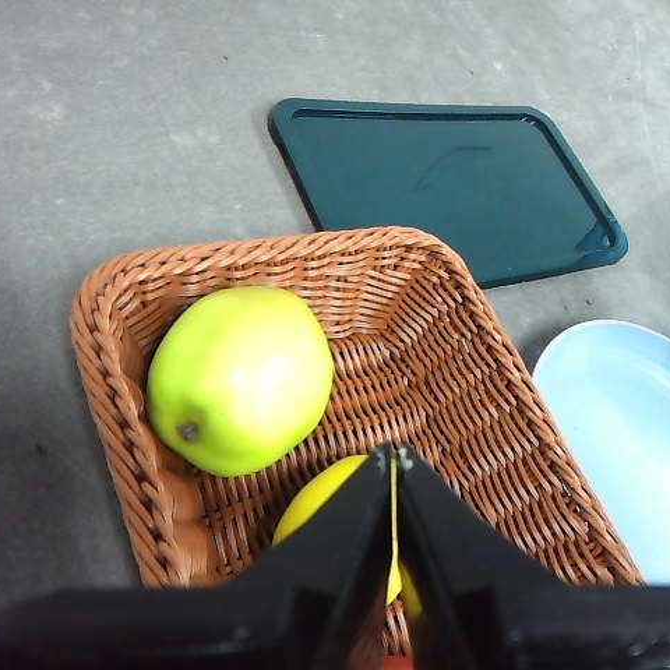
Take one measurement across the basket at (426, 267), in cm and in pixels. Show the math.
Physical span ≈ 20.4 cm
Edges: (90, 407), (545, 403)
Span in pixels = sqrt((545 - 90)^2 + (407 - 403)^2) = 455 px
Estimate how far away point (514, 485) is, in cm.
31.8
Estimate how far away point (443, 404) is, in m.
0.344
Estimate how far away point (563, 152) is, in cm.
54.9
